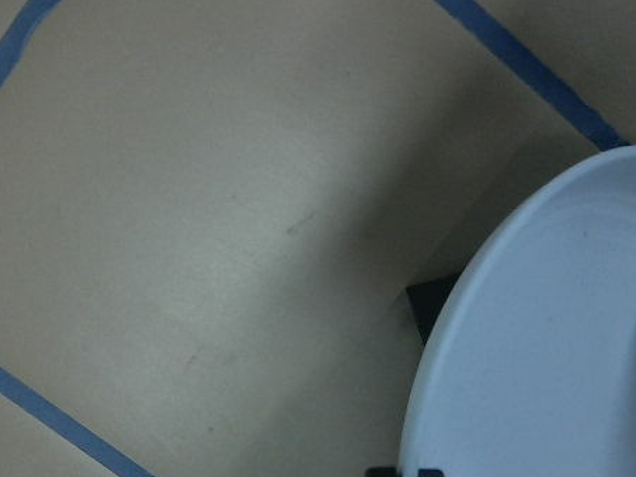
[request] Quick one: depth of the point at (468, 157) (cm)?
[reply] approximately 25.6 cm
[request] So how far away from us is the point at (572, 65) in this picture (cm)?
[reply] approximately 25.0 cm
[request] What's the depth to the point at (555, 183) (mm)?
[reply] approximately 201 mm
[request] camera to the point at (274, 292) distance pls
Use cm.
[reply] approximately 26.8 cm
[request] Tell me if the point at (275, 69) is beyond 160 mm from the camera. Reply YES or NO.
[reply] YES
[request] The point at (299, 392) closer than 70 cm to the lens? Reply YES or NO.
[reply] YES
